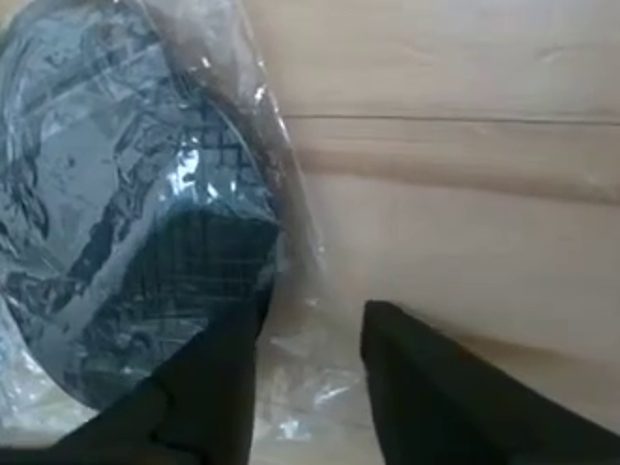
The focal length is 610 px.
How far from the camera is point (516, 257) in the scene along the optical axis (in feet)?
0.318

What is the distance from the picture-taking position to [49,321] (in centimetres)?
12.1

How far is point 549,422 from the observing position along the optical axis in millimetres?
67

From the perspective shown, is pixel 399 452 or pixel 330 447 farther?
pixel 330 447

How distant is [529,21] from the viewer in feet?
0.299

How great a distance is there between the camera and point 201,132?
10.4 centimetres

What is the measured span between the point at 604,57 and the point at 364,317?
54 mm

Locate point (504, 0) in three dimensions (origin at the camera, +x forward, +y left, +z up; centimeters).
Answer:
(9.2, -2.9, 3.4)

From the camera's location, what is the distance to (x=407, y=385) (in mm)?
85

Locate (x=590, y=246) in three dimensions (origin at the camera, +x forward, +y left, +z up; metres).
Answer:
(0.092, -0.041, -0.002)

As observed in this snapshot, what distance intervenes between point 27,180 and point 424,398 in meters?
0.088

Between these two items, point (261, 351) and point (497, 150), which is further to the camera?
point (261, 351)

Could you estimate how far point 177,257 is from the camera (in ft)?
0.356

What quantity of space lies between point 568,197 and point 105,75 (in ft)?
0.267

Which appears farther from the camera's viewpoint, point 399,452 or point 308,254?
point 308,254

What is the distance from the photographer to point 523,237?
96mm

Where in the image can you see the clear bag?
[281,287]
